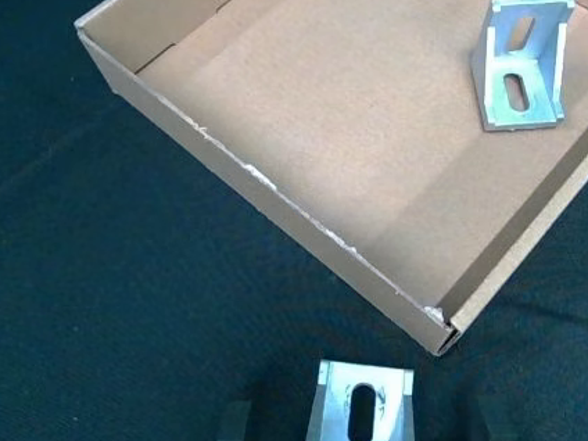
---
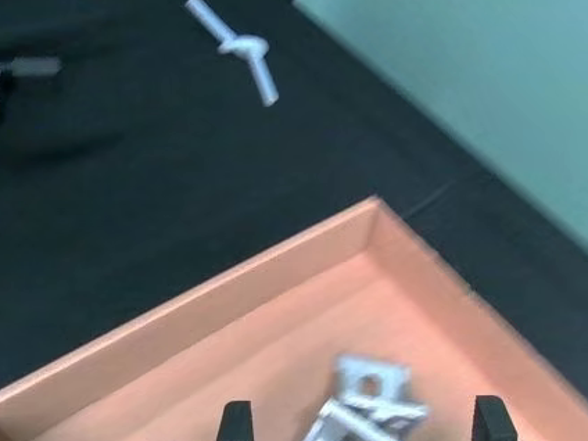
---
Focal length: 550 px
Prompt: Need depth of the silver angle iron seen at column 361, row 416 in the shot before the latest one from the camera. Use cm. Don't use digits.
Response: nineteen centimetres

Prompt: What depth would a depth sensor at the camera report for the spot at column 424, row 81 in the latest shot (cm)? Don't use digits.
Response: seventy-eight centimetres

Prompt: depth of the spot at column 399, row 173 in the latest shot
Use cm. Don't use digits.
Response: thirty-six centimetres

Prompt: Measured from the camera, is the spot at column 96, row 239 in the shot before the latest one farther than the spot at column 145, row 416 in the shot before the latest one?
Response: yes

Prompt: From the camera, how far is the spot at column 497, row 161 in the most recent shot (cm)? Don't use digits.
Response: seventy-four centimetres

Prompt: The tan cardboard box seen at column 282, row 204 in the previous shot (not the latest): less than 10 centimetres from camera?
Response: no

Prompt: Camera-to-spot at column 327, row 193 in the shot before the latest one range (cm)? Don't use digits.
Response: twenty-four centimetres

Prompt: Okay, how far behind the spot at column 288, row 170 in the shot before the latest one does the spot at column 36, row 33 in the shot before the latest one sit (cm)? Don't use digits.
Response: five centimetres

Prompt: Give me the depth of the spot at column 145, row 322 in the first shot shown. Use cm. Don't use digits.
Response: twenty-two centimetres

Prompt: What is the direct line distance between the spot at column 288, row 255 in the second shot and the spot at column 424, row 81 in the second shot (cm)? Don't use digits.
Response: fifty-nine centimetres

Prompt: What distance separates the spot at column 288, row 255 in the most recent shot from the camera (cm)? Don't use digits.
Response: twenty-seven centimetres

